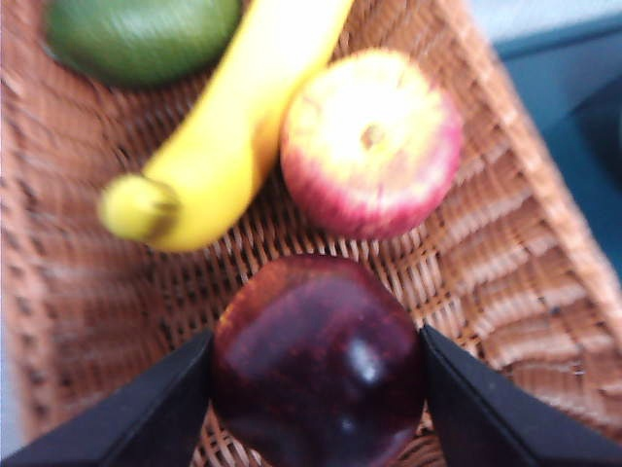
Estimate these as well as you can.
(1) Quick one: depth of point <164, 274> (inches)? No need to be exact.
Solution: 8 in
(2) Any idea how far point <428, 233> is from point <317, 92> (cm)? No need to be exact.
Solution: 9 cm
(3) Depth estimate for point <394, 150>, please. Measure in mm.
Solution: 155 mm
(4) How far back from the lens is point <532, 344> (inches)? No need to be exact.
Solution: 7 in
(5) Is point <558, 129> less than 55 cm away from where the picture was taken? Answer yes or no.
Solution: yes
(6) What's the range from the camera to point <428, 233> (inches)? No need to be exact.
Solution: 9 in
